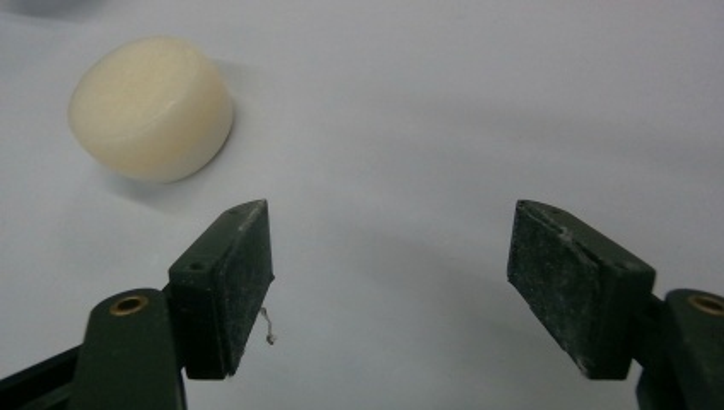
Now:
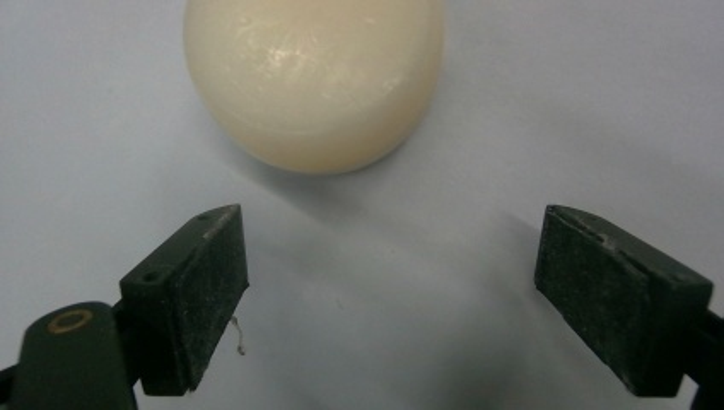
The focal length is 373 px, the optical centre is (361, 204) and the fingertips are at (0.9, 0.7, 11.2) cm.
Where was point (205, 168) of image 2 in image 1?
[96, 197]
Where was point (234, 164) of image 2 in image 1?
[115, 191]
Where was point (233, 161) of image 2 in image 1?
[111, 188]
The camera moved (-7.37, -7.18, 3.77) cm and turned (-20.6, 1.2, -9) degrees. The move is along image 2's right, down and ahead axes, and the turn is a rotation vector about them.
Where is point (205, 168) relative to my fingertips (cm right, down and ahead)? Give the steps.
Match in image 1: (96, 197)
Lens distortion: small
Without the rotation = (96, 197) rotated by (20.6, -1.2, 9) degrees = (73, 6)
Parallax in y = 6 - 168 = -162 px
Pixels from centre = 6 - 204 = -198 px
Depth = (focal length * move down - pixels from centre * move ahead) / parallax = (373 * (-7.18) - (-198) * 3.77) / (-162) = (-2678.14 - (-746.46)) / (-162) = -1931.68 / (-162) = 11.9 cm
Right of the camera = (x - centre x) * depth / focal length = (205 - 361) * 11.9 / 373 = -5.0 cm
Down from the camera = (y - centre y) * depth / focal length = (168 - 204) * 11.9 / 373 = -1.1 cm
From the fingertips = (right, down, depth) - fingertips = (-5.0, -1.1, 11.9) - (0.9, 0.7, 11.2) = (-5.9, -1.8, 0.7) cm
Between the fingers? no
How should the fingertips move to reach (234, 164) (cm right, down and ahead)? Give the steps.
Match in image 1: (115, 191)
Lens distortion: small
Without the rotation = (115, 191) rotated by (20.6, -1.2, 9) degrees = (94, 2)
Parallax in y = 2 - 164 = -162 px
Pixels from centre = 2 - 204 = -202 px
Depth = (focal length * move down - pixels from centre * move ahead) / parallax = (373 * (-7.18) - (-202) * 3.77) / (-162) = (-2678.14 - (-761.54)) / (-162) = -1916.6 / (-162) = 11.8 cm
Right of the camera = (x - centre x) * depth / focal length = (234 - 361) * 11.8 / 373 = -4.0 cm
Down from the camera = (y - centre y) * depth / focal length = (164 - 204) * 11.8 / 373 = -1.3 cm
From the fingertips = (right, down, depth) - fingertips = (-4.0, -1.3, 11.8) - (0.9, 0.7, 11.2) = (-4.9, -2.0, 0.6) cm
Between the fingers? maybe
